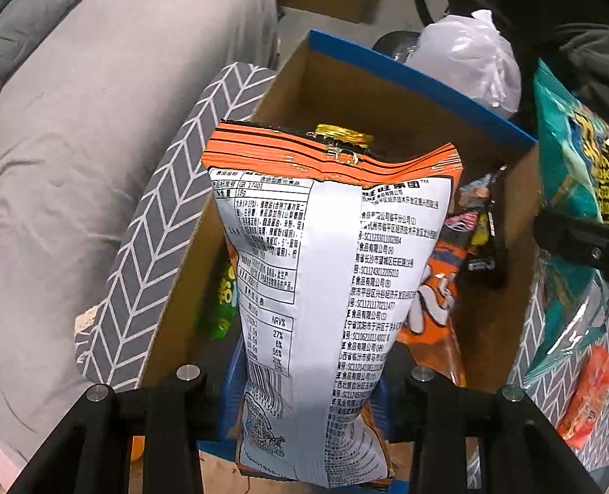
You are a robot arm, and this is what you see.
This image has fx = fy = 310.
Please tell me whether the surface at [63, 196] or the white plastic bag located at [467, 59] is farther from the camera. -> The surface at [63, 196] lies farther out.
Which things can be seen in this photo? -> There are several snack packets, an open cardboard box, a pale plastic bag, grey fabric and black gripper parts.
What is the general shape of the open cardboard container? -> Rectangular
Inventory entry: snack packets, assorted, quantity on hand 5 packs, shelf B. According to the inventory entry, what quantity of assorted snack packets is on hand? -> The entry lists 5 packs on hand.
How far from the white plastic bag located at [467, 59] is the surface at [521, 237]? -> It comes to 0.412 metres.
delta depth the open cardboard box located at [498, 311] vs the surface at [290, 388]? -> The open cardboard box located at [498, 311] sits 0.117 metres further back.
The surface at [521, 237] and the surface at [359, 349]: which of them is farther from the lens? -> I think the surface at [521, 237].
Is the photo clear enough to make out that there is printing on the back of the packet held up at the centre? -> Yes, the packet is lit and focused well enough for its printing to be visible.
